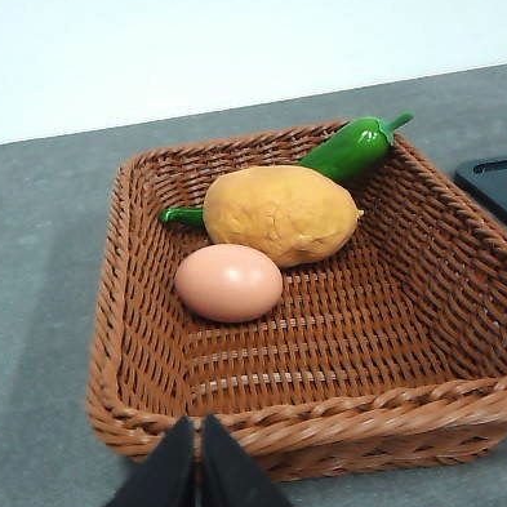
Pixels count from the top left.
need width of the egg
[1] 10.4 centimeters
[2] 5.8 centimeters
[2]
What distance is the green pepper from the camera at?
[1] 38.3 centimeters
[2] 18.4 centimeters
[1]
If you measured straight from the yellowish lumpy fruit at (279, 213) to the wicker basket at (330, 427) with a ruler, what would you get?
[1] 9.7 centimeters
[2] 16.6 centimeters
[2]
